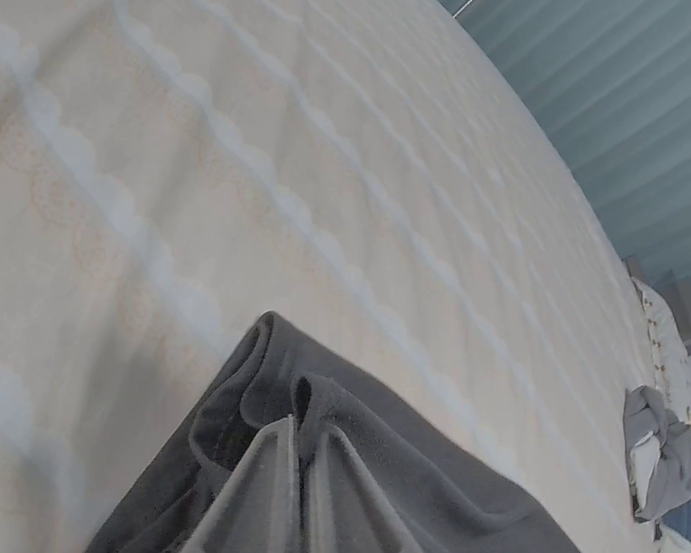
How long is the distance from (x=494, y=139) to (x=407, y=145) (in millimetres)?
283

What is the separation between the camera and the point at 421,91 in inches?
14.84

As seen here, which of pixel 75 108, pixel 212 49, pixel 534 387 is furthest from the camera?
pixel 534 387

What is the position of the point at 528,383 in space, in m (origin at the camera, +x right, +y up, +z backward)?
(0.160, -0.093, -0.288)

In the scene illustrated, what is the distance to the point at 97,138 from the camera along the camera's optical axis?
122 mm

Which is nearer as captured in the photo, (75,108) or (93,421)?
(93,421)

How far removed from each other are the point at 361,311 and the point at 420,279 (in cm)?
6.4

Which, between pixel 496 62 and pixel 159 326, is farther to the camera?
pixel 496 62

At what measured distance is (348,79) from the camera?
0.28 m

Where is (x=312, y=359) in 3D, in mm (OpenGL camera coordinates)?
(-13, -34, -140)

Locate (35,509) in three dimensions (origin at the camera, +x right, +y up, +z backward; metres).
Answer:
(-0.091, -0.075, -0.072)

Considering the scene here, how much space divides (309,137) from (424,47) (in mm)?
409

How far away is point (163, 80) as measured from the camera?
0.15m

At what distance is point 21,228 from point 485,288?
0.31 meters

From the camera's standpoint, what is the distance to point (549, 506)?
256 millimetres

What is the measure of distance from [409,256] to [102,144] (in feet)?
0.62

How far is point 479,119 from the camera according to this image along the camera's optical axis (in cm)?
48.9

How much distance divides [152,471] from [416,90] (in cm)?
41.5

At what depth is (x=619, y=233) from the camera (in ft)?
4.39

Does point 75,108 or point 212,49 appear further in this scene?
point 212,49

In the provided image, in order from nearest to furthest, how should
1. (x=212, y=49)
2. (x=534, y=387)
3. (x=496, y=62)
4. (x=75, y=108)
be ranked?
(x=75, y=108) → (x=212, y=49) → (x=534, y=387) → (x=496, y=62)

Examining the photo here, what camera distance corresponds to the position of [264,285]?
0.515 ft

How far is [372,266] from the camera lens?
0.21 metres
